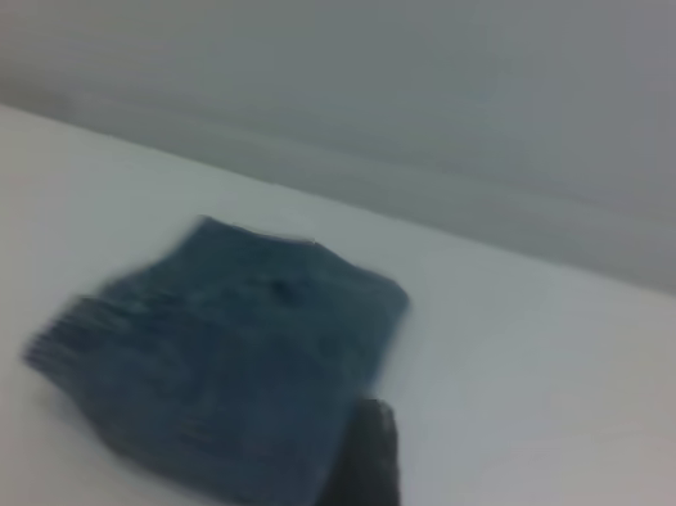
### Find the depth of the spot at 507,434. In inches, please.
Approximately 24.8 in.

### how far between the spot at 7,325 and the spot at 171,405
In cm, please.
Approximately 20.5 cm.

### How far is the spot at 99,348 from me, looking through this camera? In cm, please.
Approximately 61.6 cm.

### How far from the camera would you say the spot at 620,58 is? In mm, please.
Approximately 768 mm.

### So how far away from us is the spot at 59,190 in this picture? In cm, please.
Approximately 85.8 cm.

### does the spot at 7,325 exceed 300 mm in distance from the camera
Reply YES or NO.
YES.

